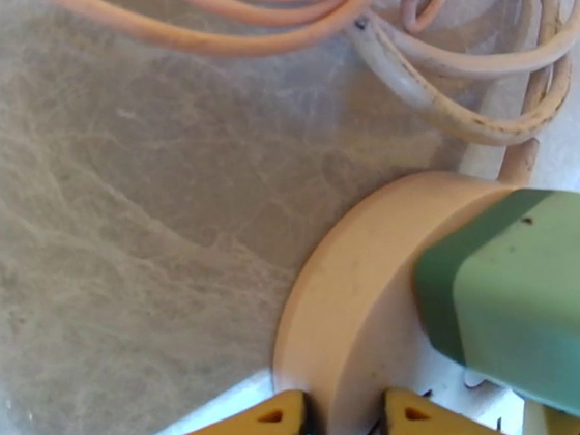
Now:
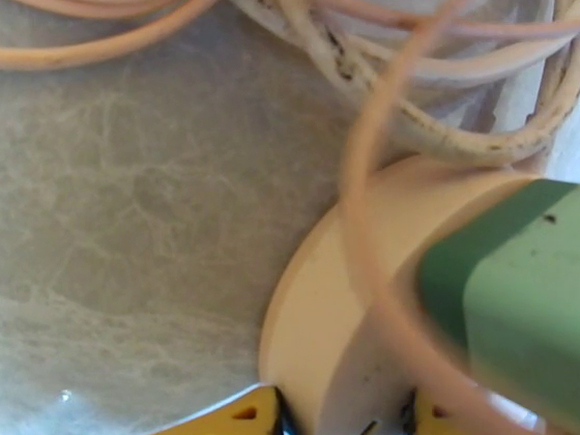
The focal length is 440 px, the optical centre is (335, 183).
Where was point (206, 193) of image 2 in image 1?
[370, 176]
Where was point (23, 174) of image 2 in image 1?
[243, 131]
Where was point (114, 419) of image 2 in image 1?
[247, 377]
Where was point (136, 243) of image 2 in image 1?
[316, 207]
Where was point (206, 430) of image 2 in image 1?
on the gripper
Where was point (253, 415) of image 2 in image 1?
on the gripper
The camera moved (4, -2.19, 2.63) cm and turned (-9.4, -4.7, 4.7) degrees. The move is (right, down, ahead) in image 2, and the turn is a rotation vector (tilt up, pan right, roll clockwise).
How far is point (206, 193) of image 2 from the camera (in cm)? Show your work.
Match in image 1: (370, 176)
Lens distortion: small
With the camera's turn undone = (370, 176) rotated by (9.4, 4.7, -4.7) degrees = (404, 98)
Disparity in x = 404 − 206 = 198 px
Pixels from centre = 404 − 335 = 69 px
Depth = (focal length × move right − pixels from centre × move ahead) ÷ disparity = (440 × 4 − 69 × 2.63) ÷ 198 = (1760 − 181.47) ÷ 198 = 1578.53 ÷ 198 = 8.0 cm
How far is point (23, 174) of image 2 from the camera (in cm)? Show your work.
Match in image 1: (243, 131)
Lens distortion: too large to triangulate
Estimated depth ≈ 5.9 cm
